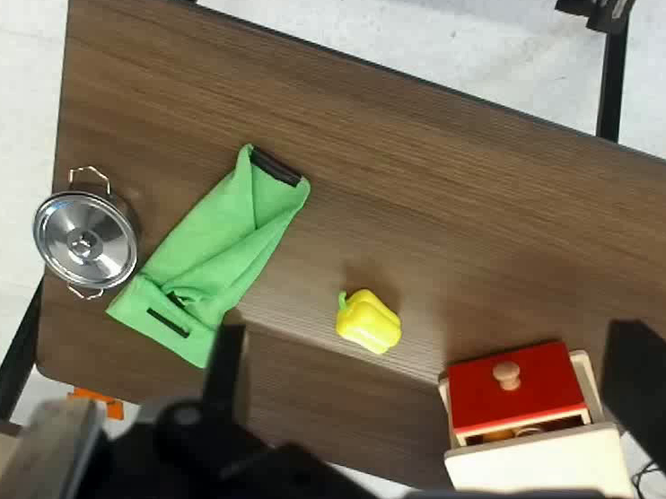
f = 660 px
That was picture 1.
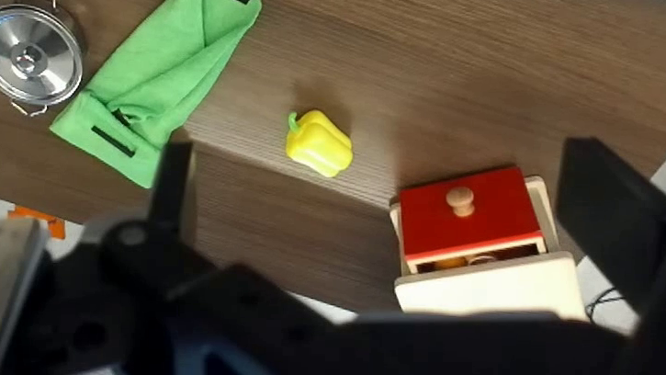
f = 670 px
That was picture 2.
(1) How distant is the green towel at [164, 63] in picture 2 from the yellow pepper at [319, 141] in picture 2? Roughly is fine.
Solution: 16 centimetres
